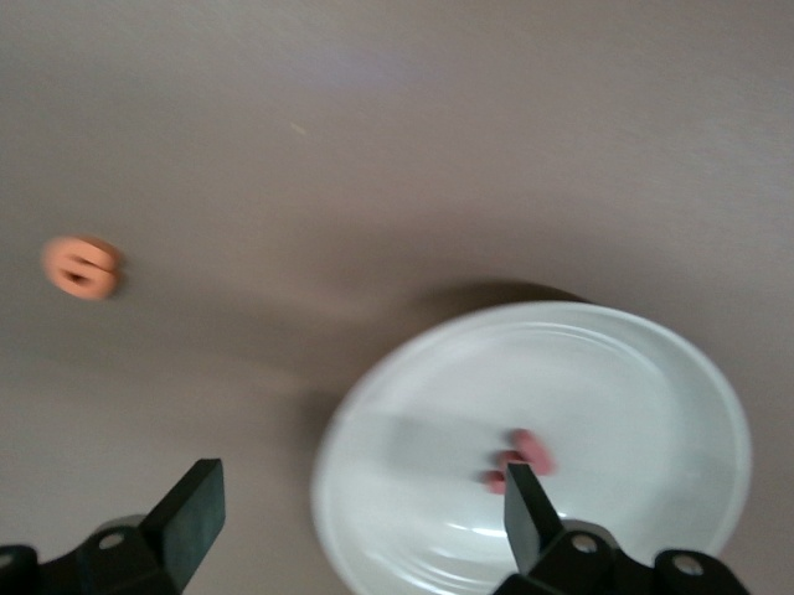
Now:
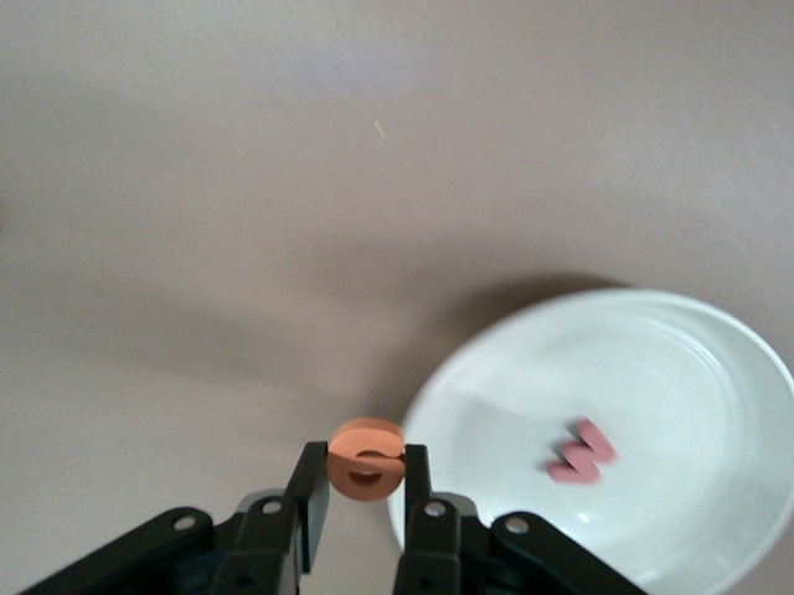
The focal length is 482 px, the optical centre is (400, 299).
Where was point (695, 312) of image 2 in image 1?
[632, 325]
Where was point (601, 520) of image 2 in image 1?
hidden
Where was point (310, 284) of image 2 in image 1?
[236, 288]
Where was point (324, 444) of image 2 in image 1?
[214, 461]
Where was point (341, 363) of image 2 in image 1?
[271, 370]
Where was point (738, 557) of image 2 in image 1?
hidden
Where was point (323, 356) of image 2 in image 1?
[252, 362]
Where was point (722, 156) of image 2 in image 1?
[665, 161]
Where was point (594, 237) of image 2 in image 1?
[532, 243]
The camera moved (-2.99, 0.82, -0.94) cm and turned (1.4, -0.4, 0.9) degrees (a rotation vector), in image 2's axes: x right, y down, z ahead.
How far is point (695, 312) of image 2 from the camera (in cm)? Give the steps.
In image 1: (632, 325)
Lens distortion: small
Corrected for the turn = (632, 325) rotated by (-1.4, 0.4, -0.9) degrees = (637, 333)
Shift in x = 637 - 695 = -58 px
Pixels from centre = 637 - 400 = 237 px
Depth = (focal length * move right - pixels from centre * move ahead) / shift = (482 * (-2.99) - 237 * (-0.94)) / (-58) = (-1441.18 - (-222.78)) / (-58) = -1218.4 / (-58) = 21.0 cm
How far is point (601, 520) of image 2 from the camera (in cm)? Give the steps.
In image 1: hidden, so can't triangulate
Depth ≈ 25.9 cm
